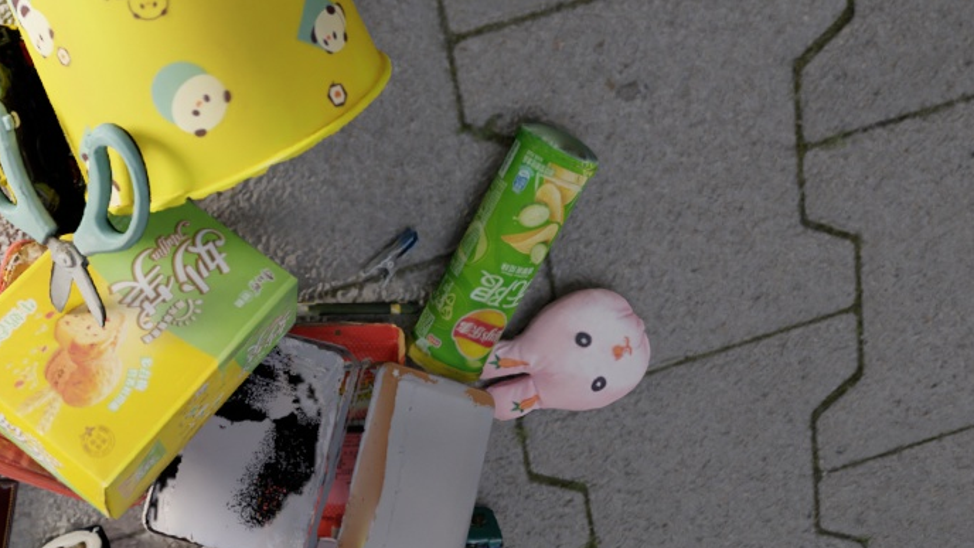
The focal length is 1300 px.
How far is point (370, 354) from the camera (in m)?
1.093
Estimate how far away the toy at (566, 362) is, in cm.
114.6
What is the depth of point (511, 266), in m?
1.033
